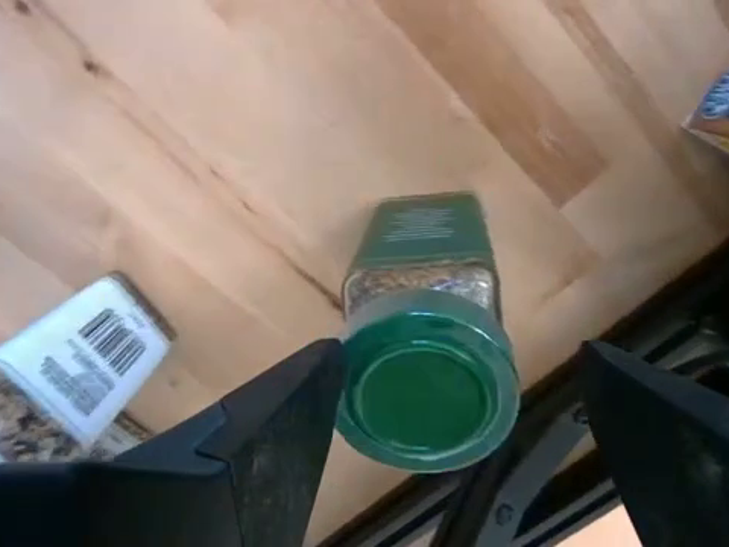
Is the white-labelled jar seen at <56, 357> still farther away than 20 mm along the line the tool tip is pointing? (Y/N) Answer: Y
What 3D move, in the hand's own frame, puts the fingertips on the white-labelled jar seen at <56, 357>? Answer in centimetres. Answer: The gripper should go 13 cm left, 3 cm down and 5 cm forward.
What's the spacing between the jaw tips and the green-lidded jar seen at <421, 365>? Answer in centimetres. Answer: roughly 1 cm
